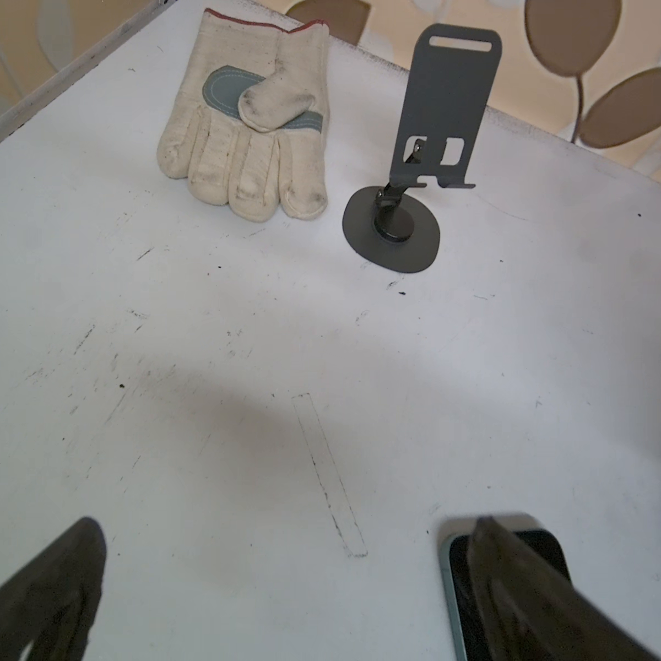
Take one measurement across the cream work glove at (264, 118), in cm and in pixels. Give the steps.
Physical size ≈ 13.2 cm
Opposite edges: (173, 108), (326, 126)
Size in pixels = sqrt((326 - 173)^2 + (126 - 108)^2) = 154 px
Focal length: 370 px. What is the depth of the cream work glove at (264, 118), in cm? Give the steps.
Distance = focal length * physical size / size in pixels = 370 * 13.2 / 154 = 31.7 cm
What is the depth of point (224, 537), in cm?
19.3
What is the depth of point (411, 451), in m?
0.228
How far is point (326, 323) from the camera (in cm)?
25.8
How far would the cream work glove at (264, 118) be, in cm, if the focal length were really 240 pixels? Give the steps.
Distance = focal length * physical size / size in pixels = 240 * 13.2 / 154 = 20.6 cm
